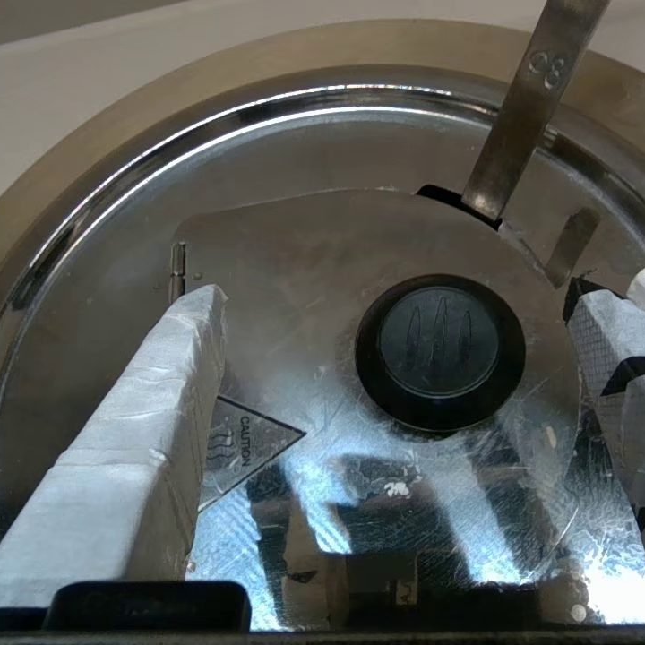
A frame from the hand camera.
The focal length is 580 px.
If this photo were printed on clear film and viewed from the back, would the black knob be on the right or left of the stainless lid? Left
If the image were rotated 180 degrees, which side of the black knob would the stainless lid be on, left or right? Right
